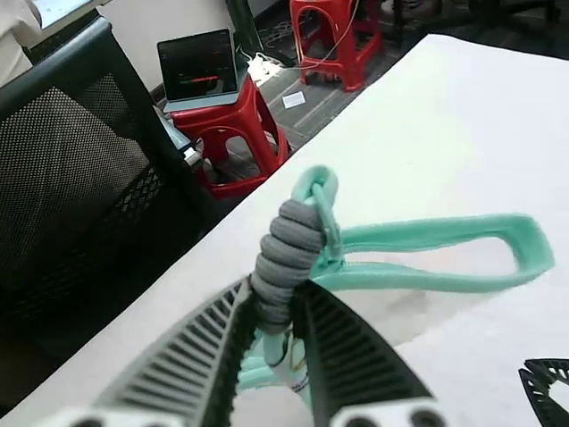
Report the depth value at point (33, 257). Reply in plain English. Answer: That's 69.3 centimetres.
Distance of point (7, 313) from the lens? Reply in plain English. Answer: Point (7, 313) sits about 71.8 centimetres away.
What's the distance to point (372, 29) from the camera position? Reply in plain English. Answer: Depth: 194.4 centimetres.
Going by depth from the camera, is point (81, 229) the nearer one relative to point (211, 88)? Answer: yes
